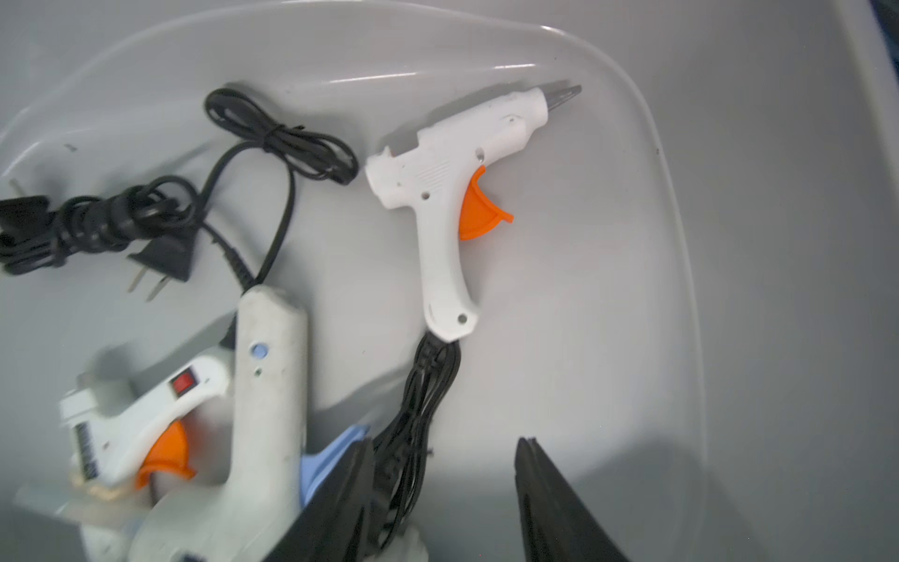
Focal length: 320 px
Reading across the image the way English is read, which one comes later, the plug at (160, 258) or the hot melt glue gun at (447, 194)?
the hot melt glue gun
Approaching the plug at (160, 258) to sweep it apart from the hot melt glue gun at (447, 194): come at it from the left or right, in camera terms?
right
